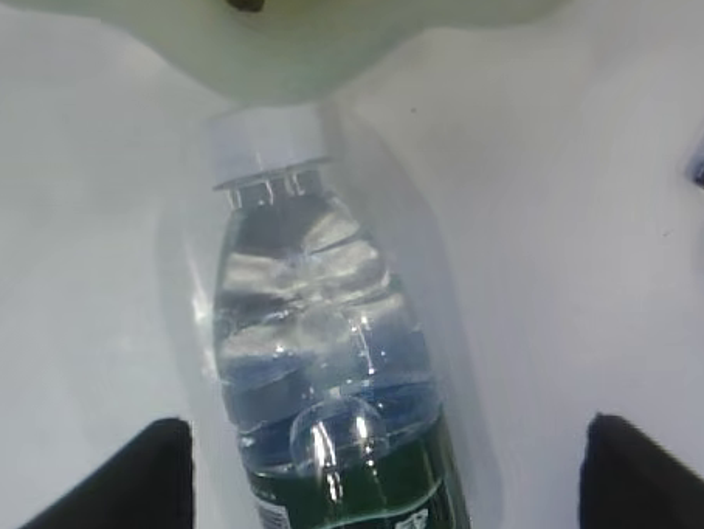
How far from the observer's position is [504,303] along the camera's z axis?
252 mm

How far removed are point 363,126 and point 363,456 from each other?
0.10 meters

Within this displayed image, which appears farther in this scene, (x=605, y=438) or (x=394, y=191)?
(x=394, y=191)

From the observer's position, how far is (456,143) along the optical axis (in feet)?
0.79

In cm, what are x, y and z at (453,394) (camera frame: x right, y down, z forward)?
(3.4, 4.4, 25.6)

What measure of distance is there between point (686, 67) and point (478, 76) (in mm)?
68

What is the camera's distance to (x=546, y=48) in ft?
0.78

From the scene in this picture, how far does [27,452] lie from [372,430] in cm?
12.0

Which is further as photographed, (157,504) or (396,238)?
(396,238)

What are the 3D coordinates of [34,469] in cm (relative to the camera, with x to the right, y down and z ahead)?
(-10.1, 6.5, 24.7)

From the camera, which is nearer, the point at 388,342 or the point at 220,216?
the point at 388,342

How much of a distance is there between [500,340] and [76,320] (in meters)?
0.14

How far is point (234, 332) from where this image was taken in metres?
0.21

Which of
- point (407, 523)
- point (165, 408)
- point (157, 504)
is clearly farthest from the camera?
point (165, 408)

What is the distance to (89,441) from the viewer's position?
0.812ft

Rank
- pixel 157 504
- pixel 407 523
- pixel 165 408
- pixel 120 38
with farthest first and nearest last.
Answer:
1. pixel 165 408
2. pixel 120 38
3. pixel 407 523
4. pixel 157 504

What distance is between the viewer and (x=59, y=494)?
250 mm

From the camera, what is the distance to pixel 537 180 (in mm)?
246

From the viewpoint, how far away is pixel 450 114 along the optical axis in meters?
0.24

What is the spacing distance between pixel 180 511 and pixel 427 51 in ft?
0.55

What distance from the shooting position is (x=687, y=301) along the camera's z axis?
0.26 metres

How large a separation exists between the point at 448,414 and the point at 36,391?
133 millimetres

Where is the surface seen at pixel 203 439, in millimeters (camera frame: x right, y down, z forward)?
(-48, 57, 251)
